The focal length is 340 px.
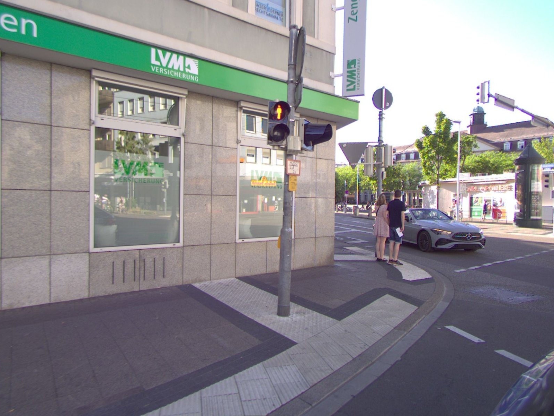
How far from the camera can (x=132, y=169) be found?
535cm

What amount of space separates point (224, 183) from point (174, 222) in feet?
3.78

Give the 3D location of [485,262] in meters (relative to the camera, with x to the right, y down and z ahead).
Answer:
(5.35, 1.35, 9.21)

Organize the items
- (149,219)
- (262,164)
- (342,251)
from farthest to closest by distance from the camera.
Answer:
(342,251) → (262,164) → (149,219)

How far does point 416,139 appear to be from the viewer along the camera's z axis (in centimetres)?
2901

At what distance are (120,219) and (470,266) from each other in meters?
8.04

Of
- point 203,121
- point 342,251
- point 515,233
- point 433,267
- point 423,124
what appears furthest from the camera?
point 423,124

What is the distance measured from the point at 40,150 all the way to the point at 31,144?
13 cm

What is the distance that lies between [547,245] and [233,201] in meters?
12.1

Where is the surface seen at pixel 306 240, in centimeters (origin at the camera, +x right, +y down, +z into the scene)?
(65, 69, 765)

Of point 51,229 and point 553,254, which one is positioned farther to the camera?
point 553,254

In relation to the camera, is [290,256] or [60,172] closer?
[60,172]

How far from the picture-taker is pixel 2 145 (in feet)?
13.9

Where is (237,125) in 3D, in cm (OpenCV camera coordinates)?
(-75, -151, 648)

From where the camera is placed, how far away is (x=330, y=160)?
26.4ft

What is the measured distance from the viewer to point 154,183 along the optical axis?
18.1 ft

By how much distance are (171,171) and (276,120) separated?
2.25 metres

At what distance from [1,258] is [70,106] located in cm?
216

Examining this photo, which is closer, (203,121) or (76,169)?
(76,169)

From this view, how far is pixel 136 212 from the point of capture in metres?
5.39

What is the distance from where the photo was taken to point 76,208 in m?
4.82

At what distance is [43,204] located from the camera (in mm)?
4554

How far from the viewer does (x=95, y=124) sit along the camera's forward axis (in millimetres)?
4940
